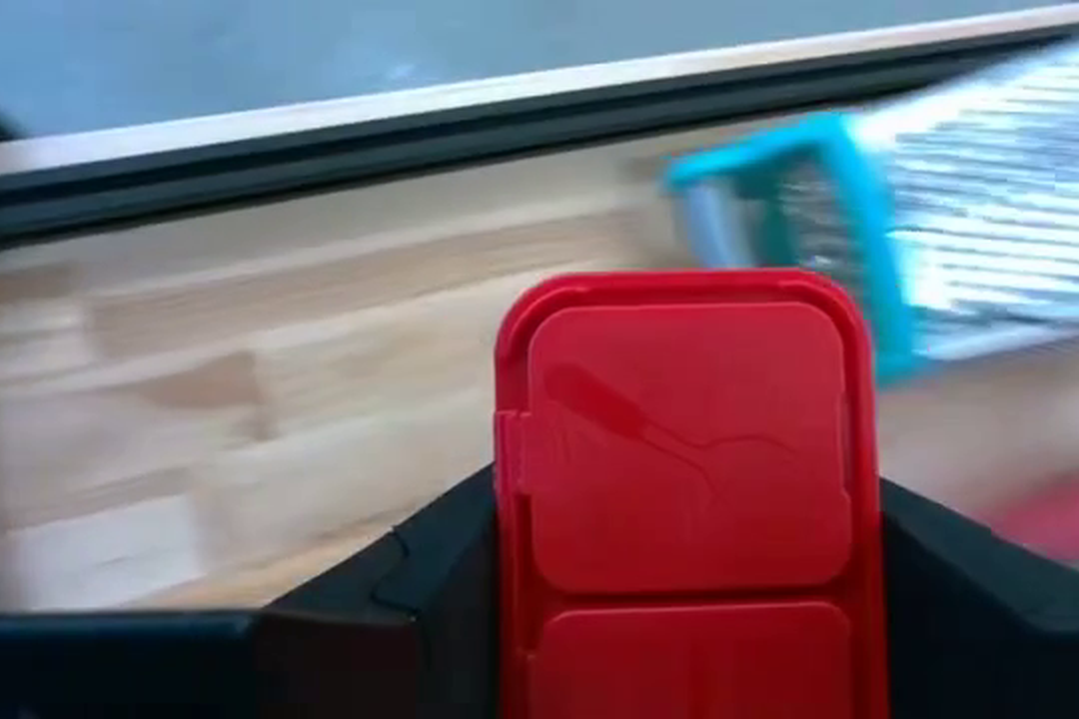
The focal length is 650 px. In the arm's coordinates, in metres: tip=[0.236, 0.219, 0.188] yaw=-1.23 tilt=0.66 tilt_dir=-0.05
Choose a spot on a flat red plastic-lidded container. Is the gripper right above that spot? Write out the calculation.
Flat red plastic-lidded container: at (684, 480)
Where the gripper would land: (672, 478)
Gap right in the picture ≈ -0.012 m
Gap up in the picture ≈ -0.003 m
Picture right, in the arm's axes = (cos(yaw), sin(yaw)) = (cos(-1.23), sin(-1.23)) = (0.334, -0.942)
Picture up, in the arm's axes = (-sin(yaw), cos(yaw)) = (0.942, 0.334)
Move = gap right × picture right + gap up × picture up = -0.012 × (0.334, -0.942) + (-0.003) × (0.942, 0.334) = (-0.007, 0.010) m
New position = tip + move = (0.236, 0.219) + (-0.007, 0.010) = (0.229, 0.229) m
Distance to move = √((-0.007)² + 0.010²) = 0.012 m
Lined up (within 0.02 m)? 0.012 < 0.02, so yes
